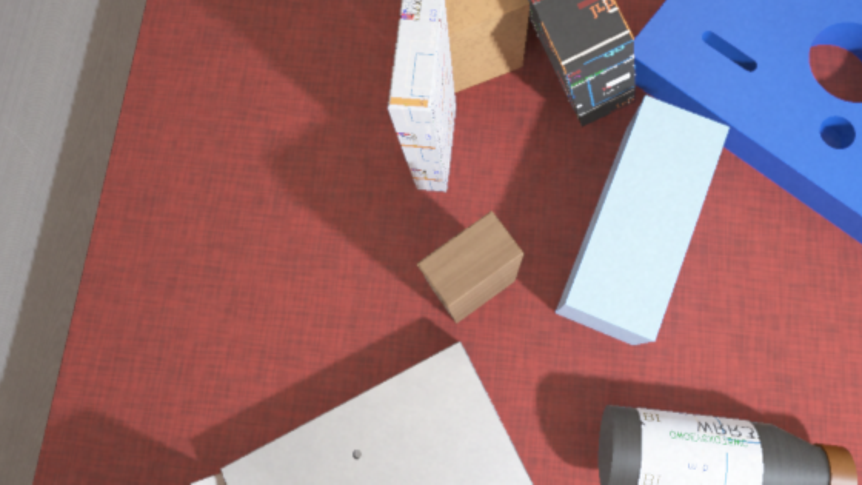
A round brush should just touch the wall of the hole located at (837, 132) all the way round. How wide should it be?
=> 2.1cm
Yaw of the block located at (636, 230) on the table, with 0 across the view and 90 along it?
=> 66 degrees
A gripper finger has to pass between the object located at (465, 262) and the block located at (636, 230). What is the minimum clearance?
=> 3.0cm
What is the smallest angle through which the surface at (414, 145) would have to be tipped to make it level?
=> 90 degrees
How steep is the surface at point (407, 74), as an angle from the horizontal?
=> 0 degrees
